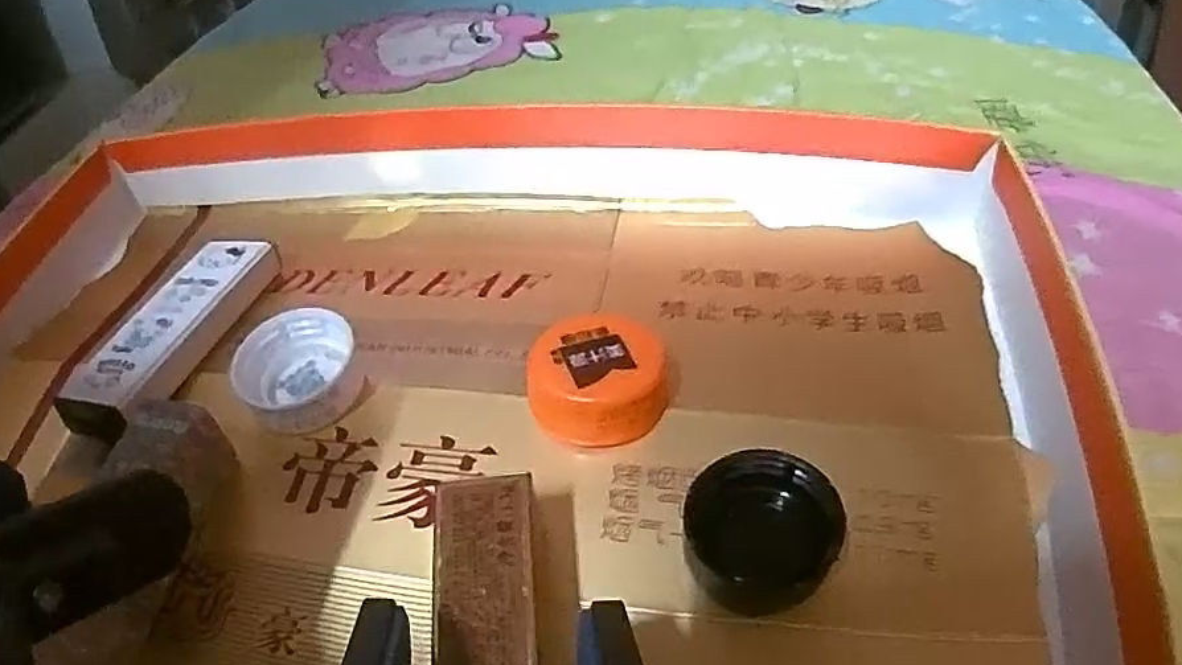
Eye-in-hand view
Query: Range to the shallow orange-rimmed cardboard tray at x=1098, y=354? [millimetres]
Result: 130 mm.
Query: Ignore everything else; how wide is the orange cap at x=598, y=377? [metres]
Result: 0.030 m.
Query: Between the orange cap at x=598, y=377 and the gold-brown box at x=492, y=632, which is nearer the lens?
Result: The gold-brown box.
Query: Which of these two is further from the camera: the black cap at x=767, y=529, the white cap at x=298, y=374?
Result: The white cap.
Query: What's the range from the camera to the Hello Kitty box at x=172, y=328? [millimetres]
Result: 201 mm.
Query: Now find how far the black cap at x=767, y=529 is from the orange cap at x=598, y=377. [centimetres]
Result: 4.7 cm.
